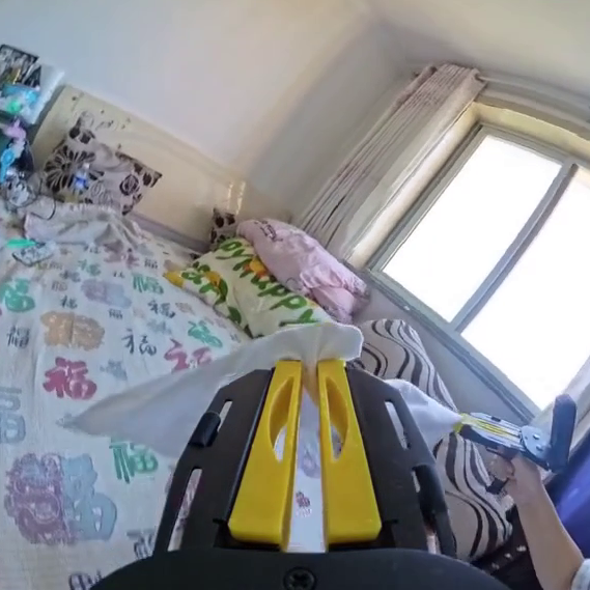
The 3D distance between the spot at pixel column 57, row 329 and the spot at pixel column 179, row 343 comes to 0.41 m.
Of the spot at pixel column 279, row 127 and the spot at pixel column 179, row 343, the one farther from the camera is the spot at pixel column 279, row 127.
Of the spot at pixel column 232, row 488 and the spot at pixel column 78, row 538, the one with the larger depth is the spot at pixel column 78, row 538.
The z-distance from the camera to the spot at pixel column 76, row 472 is 0.37 m.
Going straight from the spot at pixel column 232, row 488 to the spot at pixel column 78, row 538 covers 0.49 m.
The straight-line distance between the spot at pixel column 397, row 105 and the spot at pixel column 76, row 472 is 2.82 m.
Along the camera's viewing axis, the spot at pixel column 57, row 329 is 0.65 m out.
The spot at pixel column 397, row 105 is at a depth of 2.08 m.
